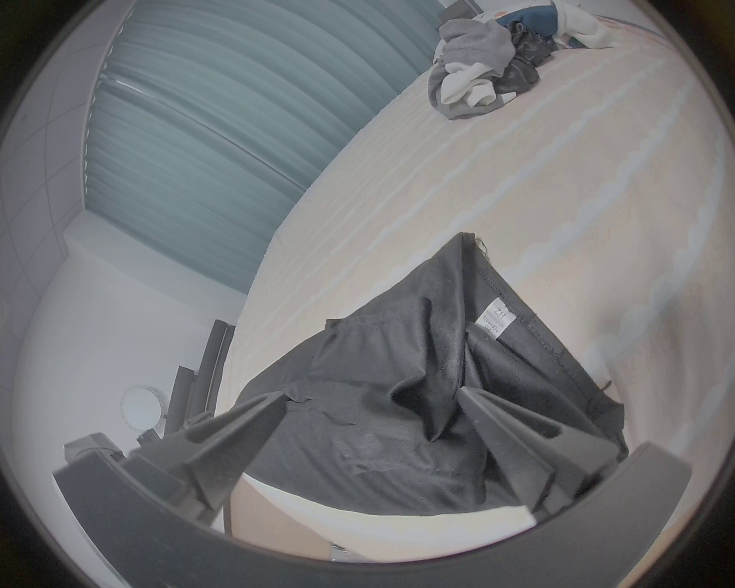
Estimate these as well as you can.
### I want to know how far the point at (193, 361) is from the camera.
About 165.6 centimetres.

### I want to know how far the point at (220, 324) is from the camera.
About 194.6 centimetres.

### I want to know how far the point at (384, 269) is from the camera.
About 23.5 centimetres.

### I want to know how far the point at (485, 175) is from the camera.
About 17.3 centimetres.

### I want to know how far the point at (487, 361) is from the camera.
About 10.5 centimetres.

### I want to know how far the point at (314, 441) is from the camera.
About 18.3 centimetres.

### Is the gap between the camera and the point at (263, 258) smaller than 190 centimetres? Return a boolean.
True

